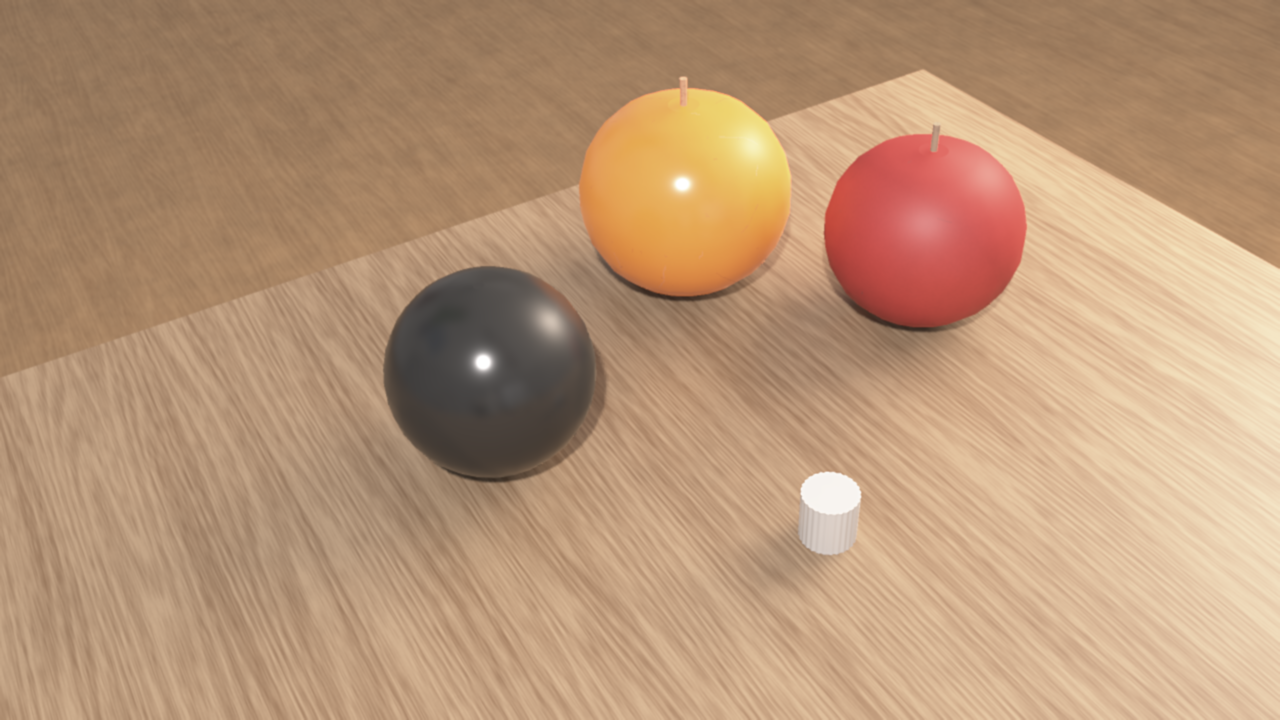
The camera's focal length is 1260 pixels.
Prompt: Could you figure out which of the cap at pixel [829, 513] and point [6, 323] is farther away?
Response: point [6, 323]

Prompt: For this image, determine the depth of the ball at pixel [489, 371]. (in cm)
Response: 36.4 cm

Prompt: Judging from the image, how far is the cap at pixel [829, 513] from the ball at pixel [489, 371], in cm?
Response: 10.7 cm

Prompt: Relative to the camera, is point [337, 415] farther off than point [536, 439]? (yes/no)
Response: yes

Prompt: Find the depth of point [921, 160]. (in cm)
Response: 42.8 cm

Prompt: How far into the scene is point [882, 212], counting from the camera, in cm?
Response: 42.4 cm

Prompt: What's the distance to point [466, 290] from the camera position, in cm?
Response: 37.5 cm

